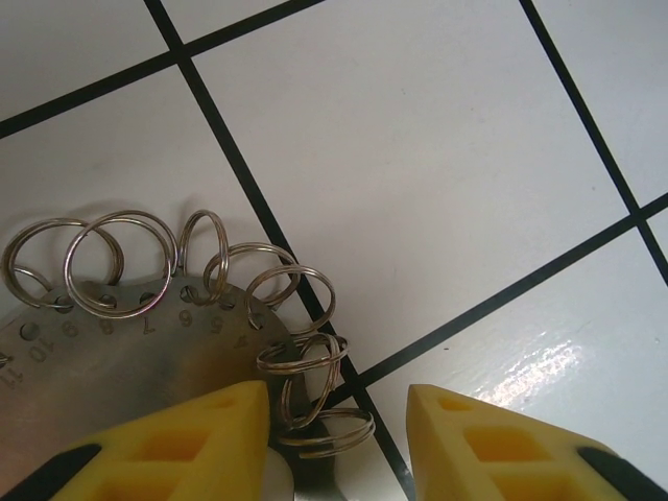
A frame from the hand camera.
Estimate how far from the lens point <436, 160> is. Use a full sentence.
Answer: From the look of it, point <436, 160> is 4.6 inches from the camera.
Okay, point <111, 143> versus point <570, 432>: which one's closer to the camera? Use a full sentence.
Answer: Looking at point <111, 143> and point <570, 432>, the camera sits closer to point <570, 432>.
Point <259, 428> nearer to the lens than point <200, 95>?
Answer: yes
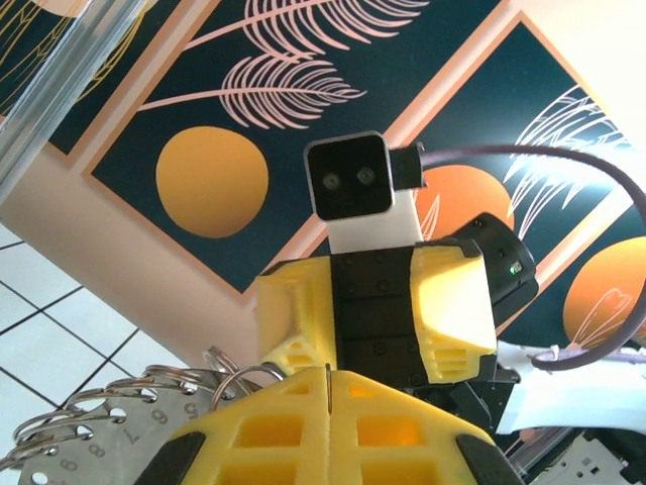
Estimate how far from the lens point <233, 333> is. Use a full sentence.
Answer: From the look of it, point <233, 333> is 27.0 inches from the camera.
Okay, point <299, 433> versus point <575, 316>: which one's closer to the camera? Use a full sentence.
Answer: Looking at point <299, 433> and point <575, 316>, the camera sits closer to point <299, 433>.
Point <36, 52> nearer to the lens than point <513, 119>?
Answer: yes
